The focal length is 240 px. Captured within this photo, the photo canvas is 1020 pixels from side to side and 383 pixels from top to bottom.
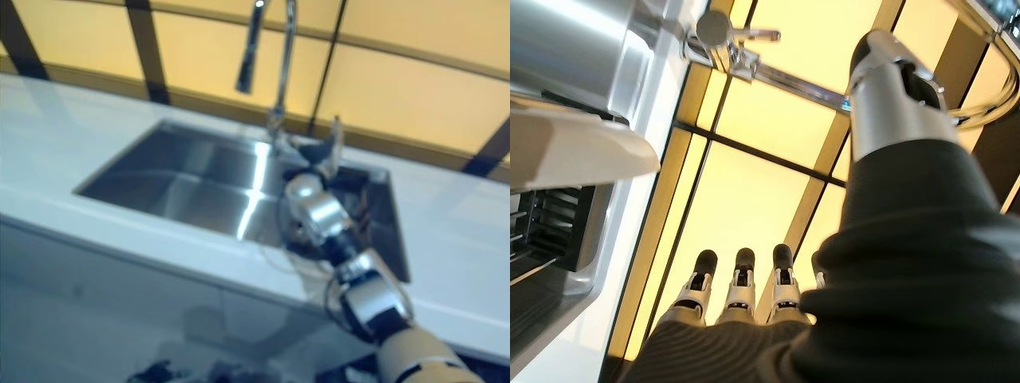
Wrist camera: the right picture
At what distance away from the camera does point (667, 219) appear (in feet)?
1.525

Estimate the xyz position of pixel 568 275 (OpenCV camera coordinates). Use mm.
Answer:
(-257, 109, 330)

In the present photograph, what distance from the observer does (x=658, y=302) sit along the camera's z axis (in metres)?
0.504

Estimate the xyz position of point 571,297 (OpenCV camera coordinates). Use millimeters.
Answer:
(-259, 142, 337)

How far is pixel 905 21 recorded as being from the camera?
41.0cm

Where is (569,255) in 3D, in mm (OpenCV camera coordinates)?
(-243, 77, 314)

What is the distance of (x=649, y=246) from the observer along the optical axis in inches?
18.58

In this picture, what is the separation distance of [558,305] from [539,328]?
38 mm

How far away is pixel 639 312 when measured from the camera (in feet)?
1.660

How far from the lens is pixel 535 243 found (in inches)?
11.97

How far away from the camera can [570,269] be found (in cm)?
31.8

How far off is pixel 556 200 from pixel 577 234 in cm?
4.8

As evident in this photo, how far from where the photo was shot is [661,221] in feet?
1.519

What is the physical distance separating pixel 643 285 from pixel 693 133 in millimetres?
318

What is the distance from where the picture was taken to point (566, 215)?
30.3cm

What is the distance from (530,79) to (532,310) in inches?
10.37
